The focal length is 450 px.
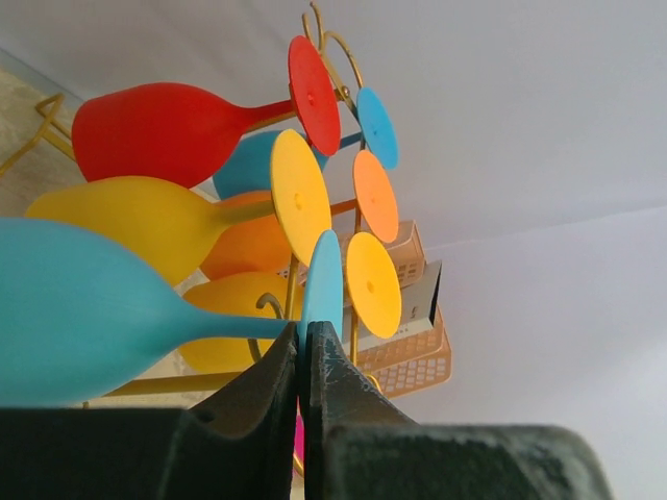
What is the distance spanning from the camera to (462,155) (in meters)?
0.715

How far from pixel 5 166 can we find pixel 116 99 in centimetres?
20.7

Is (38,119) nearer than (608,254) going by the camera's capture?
Yes

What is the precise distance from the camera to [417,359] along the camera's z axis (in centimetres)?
94.4

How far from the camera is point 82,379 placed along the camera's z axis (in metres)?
0.157

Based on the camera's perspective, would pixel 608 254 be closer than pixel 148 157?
No

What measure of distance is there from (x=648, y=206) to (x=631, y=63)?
0.536m

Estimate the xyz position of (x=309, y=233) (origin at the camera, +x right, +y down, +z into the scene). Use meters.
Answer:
(-0.014, -0.009, 0.249)

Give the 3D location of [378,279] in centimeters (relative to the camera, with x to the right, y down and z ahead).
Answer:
(3.2, 2.1, 31.9)

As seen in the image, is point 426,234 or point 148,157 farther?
point 426,234

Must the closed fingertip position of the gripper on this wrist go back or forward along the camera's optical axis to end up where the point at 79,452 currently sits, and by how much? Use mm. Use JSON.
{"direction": "back", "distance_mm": 116}

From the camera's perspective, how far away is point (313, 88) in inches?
11.18

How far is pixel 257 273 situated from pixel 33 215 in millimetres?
159

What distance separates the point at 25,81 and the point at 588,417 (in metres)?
1.075

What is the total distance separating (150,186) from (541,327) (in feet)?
3.081

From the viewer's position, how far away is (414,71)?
1.738 feet

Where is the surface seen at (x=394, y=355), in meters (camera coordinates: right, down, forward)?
(0.123, 0.213, 0.898)

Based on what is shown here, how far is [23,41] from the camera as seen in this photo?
0.456m

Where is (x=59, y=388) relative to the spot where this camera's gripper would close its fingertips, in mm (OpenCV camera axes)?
(-88, 22, 6)

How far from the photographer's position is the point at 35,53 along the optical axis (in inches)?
18.60

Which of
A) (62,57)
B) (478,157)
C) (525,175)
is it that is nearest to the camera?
(62,57)

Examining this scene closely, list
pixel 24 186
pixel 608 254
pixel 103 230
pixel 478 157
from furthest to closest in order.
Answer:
1. pixel 608 254
2. pixel 478 157
3. pixel 24 186
4. pixel 103 230

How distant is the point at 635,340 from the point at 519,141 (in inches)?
20.75

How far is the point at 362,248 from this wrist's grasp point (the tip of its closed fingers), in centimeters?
16.6

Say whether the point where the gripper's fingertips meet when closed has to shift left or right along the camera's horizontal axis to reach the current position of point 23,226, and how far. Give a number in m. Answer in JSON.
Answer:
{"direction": "left", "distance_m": 0.107}

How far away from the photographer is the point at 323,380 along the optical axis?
0.093 m

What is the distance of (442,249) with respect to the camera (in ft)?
3.681
